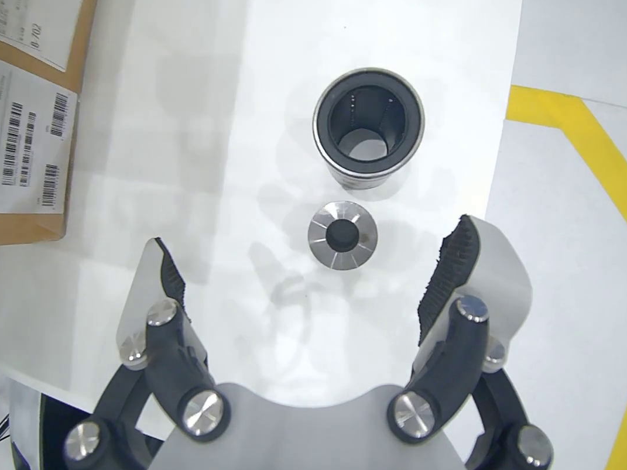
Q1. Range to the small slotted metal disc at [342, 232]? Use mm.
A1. approx. 149 mm

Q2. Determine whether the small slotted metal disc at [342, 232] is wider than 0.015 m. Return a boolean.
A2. true

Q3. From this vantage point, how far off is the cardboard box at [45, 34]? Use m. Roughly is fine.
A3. approx. 0.18 m

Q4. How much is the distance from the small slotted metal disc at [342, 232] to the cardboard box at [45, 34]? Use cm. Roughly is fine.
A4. approx. 25 cm

